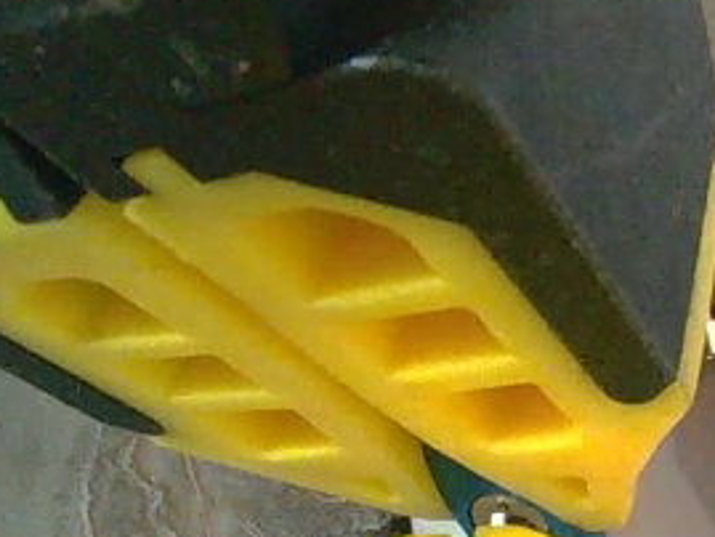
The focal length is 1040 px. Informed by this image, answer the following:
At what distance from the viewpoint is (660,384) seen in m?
0.072

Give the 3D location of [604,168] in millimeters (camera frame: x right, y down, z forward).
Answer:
(15, -6, 62)

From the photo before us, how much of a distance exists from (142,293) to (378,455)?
3.0 centimetres

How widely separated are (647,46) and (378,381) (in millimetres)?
32

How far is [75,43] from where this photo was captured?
0.159ft

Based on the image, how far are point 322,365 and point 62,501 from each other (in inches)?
3.45

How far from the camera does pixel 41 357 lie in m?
0.086

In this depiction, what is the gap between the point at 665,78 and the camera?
0.255 feet

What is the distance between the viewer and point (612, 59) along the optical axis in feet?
0.217

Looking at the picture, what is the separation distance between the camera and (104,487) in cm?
15.5

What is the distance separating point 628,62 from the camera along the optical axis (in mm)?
70

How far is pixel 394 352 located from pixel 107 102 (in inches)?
1.19

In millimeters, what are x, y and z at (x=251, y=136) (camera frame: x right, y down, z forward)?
(-5, -7, 52)

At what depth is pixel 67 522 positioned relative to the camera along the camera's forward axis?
151 mm

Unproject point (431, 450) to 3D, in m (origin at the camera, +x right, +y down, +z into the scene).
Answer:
(0.007, 0.017, 0.096)

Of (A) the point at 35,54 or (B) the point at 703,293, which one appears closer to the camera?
(A) the point at 35,54

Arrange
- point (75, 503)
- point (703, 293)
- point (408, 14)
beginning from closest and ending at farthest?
1. point (408, 14)
2. point (703, 293)
3. point (75, 503)

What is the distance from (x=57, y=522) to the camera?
0.150 m

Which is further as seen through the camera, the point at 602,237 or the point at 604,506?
the point at 604,506

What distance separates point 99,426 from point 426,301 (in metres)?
0.104

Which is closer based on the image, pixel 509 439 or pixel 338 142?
pixel 338 142

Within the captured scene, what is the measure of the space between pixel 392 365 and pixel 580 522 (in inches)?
1.38

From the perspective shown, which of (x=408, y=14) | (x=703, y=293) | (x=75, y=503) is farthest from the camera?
(x=75, y=503)
